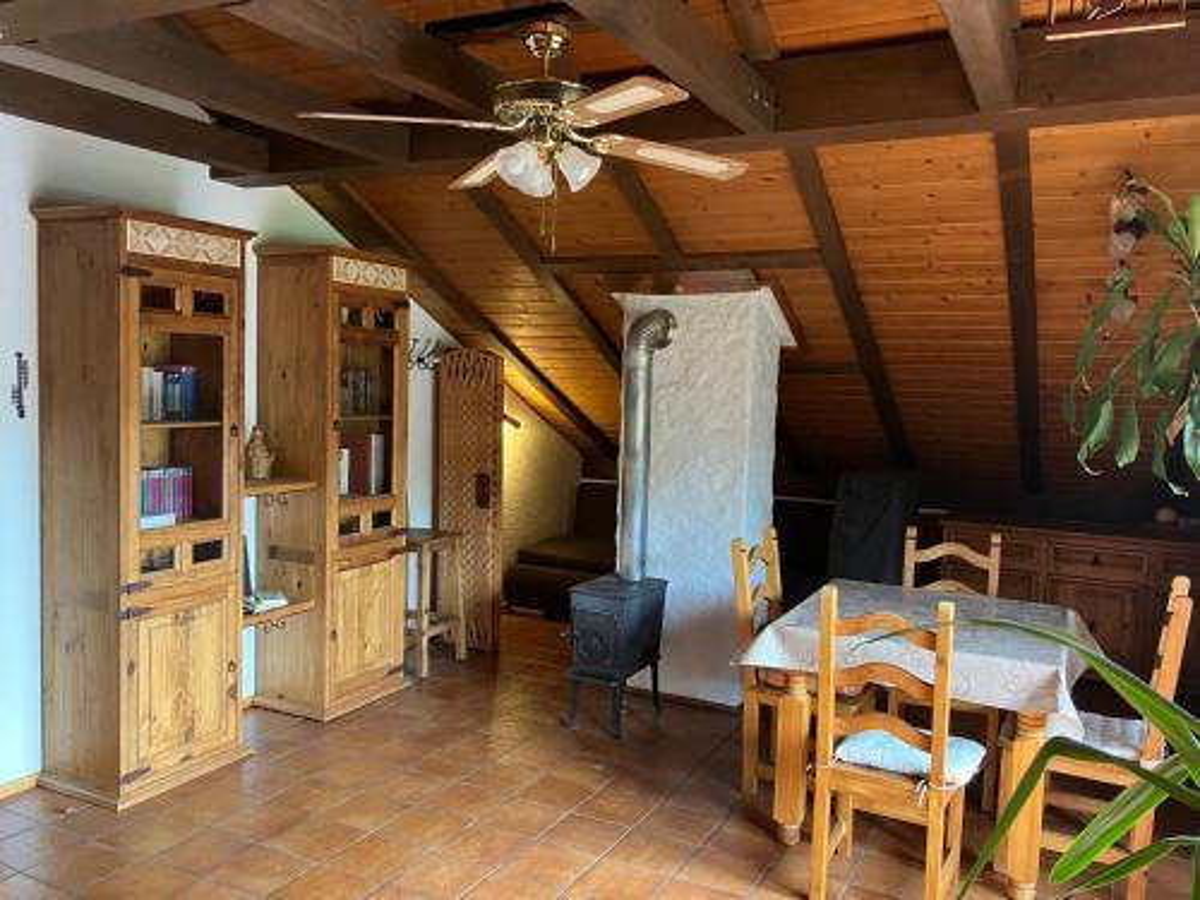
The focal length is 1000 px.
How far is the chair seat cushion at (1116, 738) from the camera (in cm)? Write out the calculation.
Endpoints: (1080, 720), (1146, 729)
True span: about 21.5 cm
Apparent span = sqrt((1146 - 1080)^2 + (729 - 720)^2) = 67 px
Depth = focal length * true span / apparent span = 1000 * 21.5 / 67 = 320.9 cm
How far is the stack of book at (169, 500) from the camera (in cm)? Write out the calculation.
Endpoints: (166, 465), (166, 526)
True span: about 22.8 cm
Apparent span = 526 - 465 = 61 px
Depth = focal length * true span / apparent span = 1000 * 22.8 / 61 = 373.8 cm
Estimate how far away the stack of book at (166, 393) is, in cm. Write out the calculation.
Endpoints: (140, 393), (199, 393)
True span: about 22.5 cm
Apparent span = 199 - 140 = 59 px
Depth = focal length * true span / apparent span = 1000 * 22.5 / 59 = 381.4 cm
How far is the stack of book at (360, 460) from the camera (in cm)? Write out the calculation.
Endpoints: (366, 433), (365, 495)
True span: about 29.6 cm
Apparent span = sqrt((366 - 365)^2 + (495 - 433)^2) = 62 px
Depth = focal length * true span / apparent span = 1000 * 29.6 / 62 = 477.4 cm
